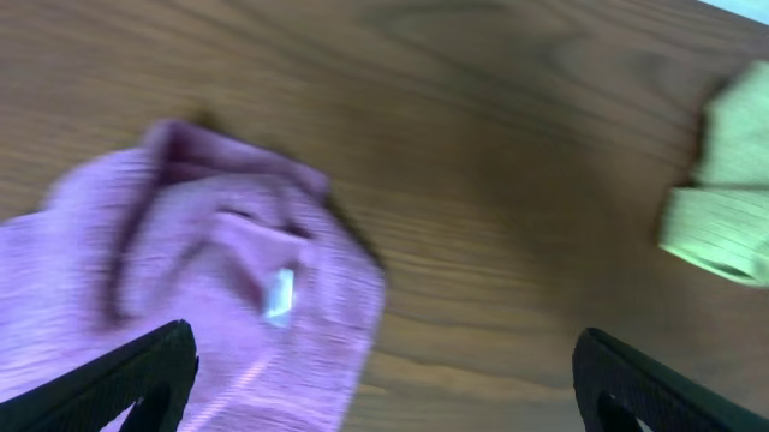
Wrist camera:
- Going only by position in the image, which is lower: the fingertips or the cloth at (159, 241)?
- The fingertips.
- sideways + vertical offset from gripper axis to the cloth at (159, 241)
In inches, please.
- 4.8 in to the left / 1.2 in down.
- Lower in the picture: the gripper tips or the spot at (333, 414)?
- The spot at (333, 414).
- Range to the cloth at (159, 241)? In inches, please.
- 8.3 in.
